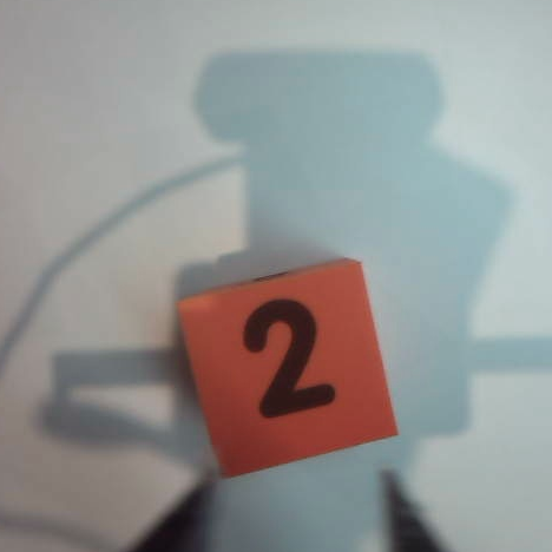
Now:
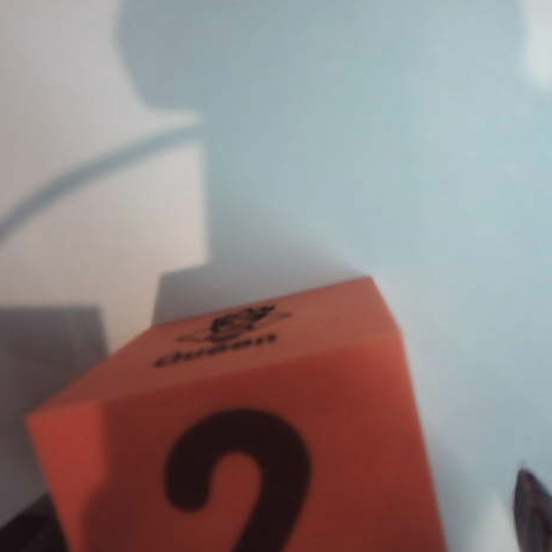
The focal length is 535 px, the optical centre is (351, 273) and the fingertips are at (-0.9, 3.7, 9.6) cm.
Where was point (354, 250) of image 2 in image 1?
[338, 242]
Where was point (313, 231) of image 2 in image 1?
[312, 230]
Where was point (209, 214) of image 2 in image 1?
[249, 216]
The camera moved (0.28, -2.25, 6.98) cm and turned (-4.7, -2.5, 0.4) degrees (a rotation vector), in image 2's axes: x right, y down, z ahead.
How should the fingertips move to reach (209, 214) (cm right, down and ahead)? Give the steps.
Same point in image 1: (249, 216)
Lens distortion: small
With the camera's turn undone = (249, 216) rotated by (4.7, 2.5, -0.4) degrees = (271, 172)
Shift in x = 271 − 209 = 62 px
Pixels from centre = 271 − 351 = -80 px
Depth = (focal length × move right − pixels from centre × move ahead) ÷ shift = (535 × 0.28 − (-80) × 6.98) ÷ 62 = (149.8 − (-558.4)) ÷ 62 = 708.2 ÷ 62 = 11.4 cm
Right of the camera = (x − centre x) × depth ÷ focal length = (209 − 351) × 11.4 ÷ 535 = -3.0 cm
Down from the camera = (y − centre y) × depth ÷ focal length = (214 − 273) × 11.4 ÷ 535 = -1.3 cm
Offset = (right, down, depth) − fingertips = (-3.0, -1.3, 11.4) − (-0.9, 3.7, 9.6) = (-2.1, -5.0, 1.8) cm
Between the fingers? no
